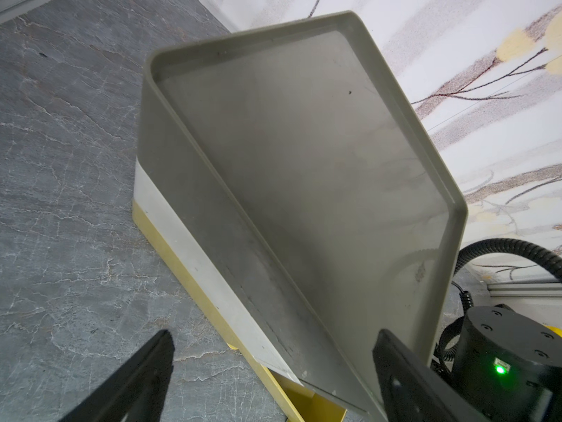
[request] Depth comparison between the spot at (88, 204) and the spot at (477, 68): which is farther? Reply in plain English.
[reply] The spot at (477, 68), by depth.
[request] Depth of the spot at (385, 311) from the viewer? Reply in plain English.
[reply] 0.141 meters from the camera.
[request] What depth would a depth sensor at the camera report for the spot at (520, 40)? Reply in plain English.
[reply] It's about 0.352 meters away.
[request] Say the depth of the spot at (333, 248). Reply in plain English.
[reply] The depth is 0.131 meters.
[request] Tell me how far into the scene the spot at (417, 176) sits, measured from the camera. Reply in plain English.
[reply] The spot at (417, 176) sits about 0.206 meters away.
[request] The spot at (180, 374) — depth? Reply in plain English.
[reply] It's 0.246 meters away.
